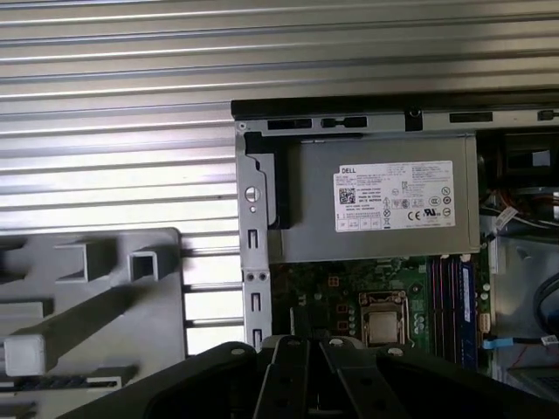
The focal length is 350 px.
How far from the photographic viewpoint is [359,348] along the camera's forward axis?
113 mm

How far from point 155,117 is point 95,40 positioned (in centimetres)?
10.7

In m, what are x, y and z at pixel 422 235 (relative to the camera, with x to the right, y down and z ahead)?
(0.092, 0.014, 0.223)

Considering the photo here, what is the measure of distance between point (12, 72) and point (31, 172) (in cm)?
11.1

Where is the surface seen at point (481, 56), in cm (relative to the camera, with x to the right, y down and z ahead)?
(21.8, -17.0, 36.9)

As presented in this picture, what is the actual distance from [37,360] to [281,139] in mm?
225

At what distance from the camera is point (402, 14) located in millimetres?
368

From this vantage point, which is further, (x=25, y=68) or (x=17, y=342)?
(x=25, y=68)

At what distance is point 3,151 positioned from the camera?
0.377 meters

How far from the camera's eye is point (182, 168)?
37.6 cm

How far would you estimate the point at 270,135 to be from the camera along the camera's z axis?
0.211 meters

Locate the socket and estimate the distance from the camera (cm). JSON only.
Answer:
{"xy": [383, 324], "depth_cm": 36.3}

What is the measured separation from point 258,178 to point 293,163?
0.028 meters

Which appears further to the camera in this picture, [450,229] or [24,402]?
[24,402]

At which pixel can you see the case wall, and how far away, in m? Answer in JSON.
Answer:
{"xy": [254, 226], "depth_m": 0.207}

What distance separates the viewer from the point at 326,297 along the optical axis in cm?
36.7

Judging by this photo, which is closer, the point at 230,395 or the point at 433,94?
the point at 230,395

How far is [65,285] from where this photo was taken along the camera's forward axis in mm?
371

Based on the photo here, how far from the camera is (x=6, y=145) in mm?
377
